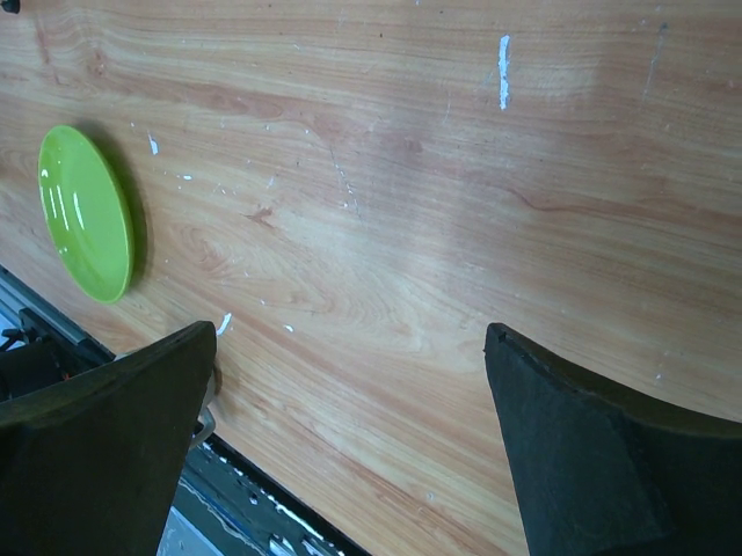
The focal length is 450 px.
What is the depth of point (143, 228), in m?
0.36
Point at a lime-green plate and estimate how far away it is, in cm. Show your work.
Location: (84, 203)
Opposite edges: (61, 125), (112, 302)
Size in pixels = sqrt((112 - 61)**2 + (302 - 125)**2) = 184 px
True size ~ 14.9 cm
Depth = focal length * true size / size in pixels = 450 * 14.9 / 184 = 36.4 cm
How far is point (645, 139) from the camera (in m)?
0.15
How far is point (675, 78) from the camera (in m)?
0.14
